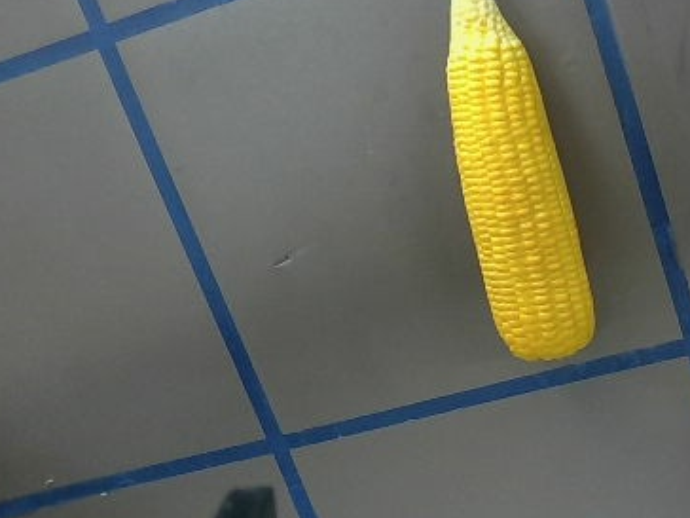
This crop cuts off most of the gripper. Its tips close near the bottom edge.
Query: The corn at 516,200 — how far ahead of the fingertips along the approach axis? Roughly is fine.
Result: 24 centimetres
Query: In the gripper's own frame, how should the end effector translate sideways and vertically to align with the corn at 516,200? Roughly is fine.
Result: 1 centimetre right, then 3 centimetres up
